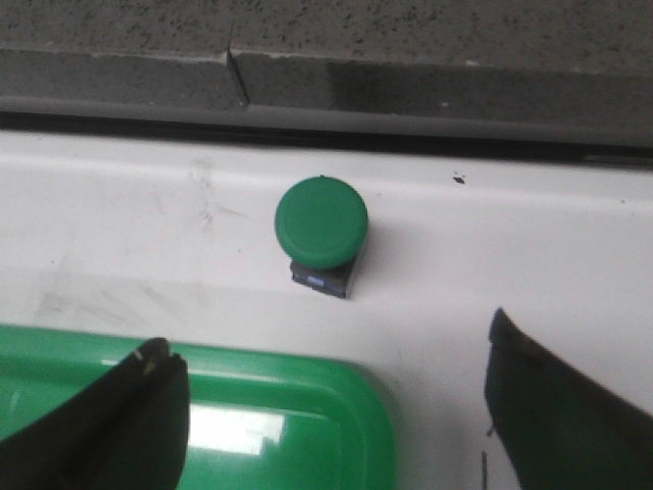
camera to the surface at <397, 410> distance pls
[inches] 9.7in.
what is distance of the surface at <94, 349> to the camera
[inches] 9.0in.
Can you tell how far the surface at <441, 398> is from the camera (inches)? 9.7in.
what depth is the surface at <302, 194> at
[inches] 8.1in.
Estimate how far from the lens the surface at <470, 187> is. [inches] 11.1in.
How far away does the surface at <514, 90> sit from the point where this was shot (inches)? 8.3in.
Tell me the distance from the viewpoint to the surface at <94, 207>. [inches] 11.4in.
